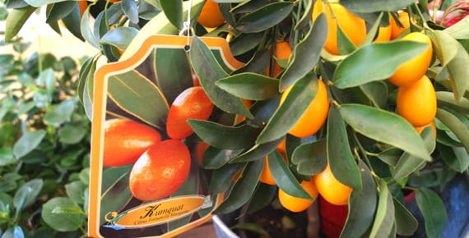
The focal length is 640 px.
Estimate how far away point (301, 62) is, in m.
0.42
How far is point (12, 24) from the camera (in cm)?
56.0
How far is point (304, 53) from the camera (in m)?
0.42
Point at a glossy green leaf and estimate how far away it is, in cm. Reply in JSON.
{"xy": [373, 61], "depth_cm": 39.7}
